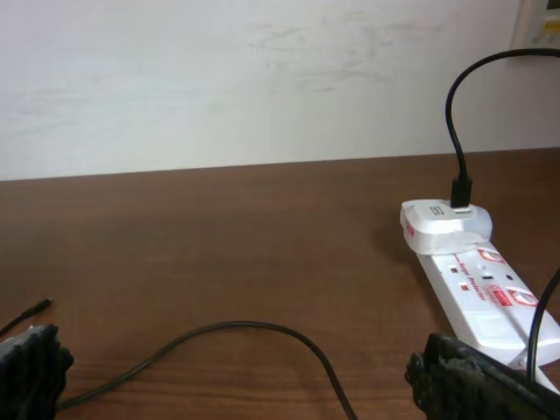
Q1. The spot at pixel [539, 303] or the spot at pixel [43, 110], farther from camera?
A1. the spot at pixel [43, 110]

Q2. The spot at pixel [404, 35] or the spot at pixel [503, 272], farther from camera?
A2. the spot at pixel [404, 35]

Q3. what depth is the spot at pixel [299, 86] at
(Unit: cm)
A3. approximately 57.4 centimetres

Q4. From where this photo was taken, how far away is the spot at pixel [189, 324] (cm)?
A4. approximately 32.6 centimetres

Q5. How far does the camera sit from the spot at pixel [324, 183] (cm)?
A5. approximately 55.6 centimetres

